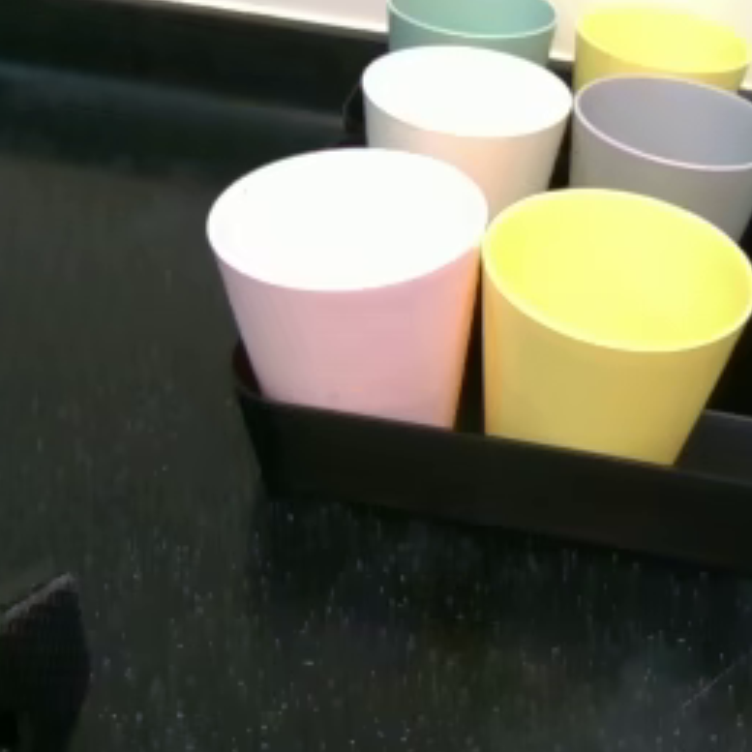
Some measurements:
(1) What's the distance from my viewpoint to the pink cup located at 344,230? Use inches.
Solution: That's 11 in.
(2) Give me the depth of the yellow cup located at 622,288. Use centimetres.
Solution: About 30 cm from the camera.
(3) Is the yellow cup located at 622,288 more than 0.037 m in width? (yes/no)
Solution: yes
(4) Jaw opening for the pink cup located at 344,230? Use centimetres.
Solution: Roughly 7 cm.
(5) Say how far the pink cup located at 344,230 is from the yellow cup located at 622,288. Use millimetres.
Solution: Somewhere around 89 mm.
